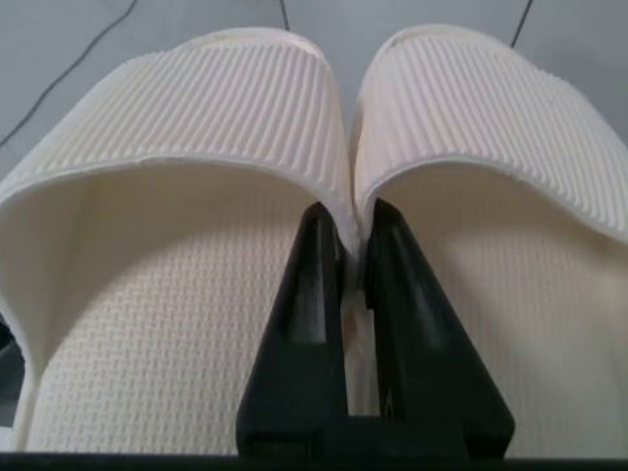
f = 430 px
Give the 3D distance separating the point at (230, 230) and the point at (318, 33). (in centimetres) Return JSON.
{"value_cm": 38.4}
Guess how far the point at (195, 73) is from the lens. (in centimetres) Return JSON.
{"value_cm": 14.6}
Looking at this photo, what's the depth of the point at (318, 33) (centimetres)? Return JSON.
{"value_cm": 46.5}
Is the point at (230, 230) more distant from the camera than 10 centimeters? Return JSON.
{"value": true}
